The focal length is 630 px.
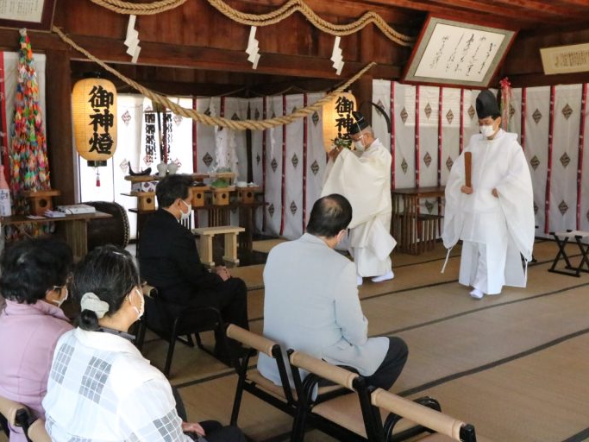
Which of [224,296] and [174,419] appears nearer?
[174,419]

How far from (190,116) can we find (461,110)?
3.87m

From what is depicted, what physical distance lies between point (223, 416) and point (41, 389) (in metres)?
1.18

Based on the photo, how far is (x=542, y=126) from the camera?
7.84 metres

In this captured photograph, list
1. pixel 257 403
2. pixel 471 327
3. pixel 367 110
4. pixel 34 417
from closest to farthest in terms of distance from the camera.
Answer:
pixel 34 417 < pixel 257 403 < pixel 471 327 < pixel 367 110

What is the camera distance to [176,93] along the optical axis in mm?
8100

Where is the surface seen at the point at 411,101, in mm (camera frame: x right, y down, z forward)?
(1412, -1437, 7519)

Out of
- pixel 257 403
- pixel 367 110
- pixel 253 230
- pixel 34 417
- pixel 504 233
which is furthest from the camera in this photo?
pixel 253 230

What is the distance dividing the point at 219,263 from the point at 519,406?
4166mm

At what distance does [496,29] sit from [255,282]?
4206mm

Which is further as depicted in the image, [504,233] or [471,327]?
[504,233]

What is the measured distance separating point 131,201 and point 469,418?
20.8 ft

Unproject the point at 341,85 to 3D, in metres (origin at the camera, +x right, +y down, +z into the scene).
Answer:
(0.52, -1.47, 6.79)

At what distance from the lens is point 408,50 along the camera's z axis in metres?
7.25

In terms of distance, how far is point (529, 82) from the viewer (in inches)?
309

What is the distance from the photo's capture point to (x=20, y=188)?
4745 mm

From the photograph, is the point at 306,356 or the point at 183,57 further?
the point at 183,57

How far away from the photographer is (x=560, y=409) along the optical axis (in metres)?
2.97

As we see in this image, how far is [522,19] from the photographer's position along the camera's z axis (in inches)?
280

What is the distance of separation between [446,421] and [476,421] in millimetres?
1353

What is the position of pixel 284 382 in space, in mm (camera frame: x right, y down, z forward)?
(-38, 592, 2305)

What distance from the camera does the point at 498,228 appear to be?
5235 millimetres

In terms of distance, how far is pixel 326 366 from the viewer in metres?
2.01
